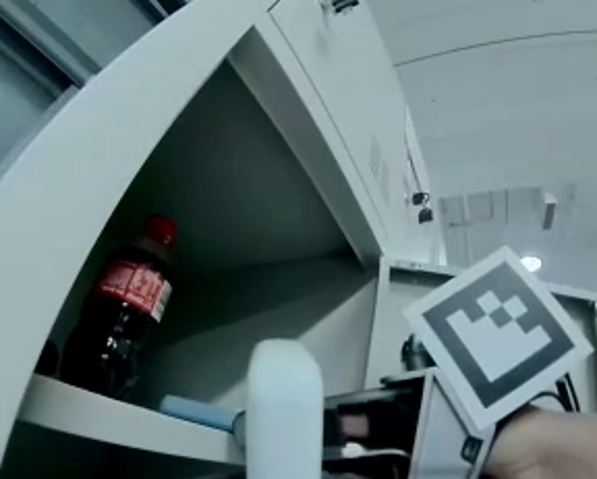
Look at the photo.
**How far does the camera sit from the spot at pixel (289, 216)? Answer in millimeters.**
345 millimeters

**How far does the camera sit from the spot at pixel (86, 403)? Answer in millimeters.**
106 millimeters

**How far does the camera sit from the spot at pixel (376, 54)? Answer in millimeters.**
479 millimeters

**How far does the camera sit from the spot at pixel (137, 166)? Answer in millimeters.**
96 millimeters

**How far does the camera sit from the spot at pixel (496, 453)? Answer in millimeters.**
109 millimeters

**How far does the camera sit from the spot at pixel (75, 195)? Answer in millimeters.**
76 millimeters

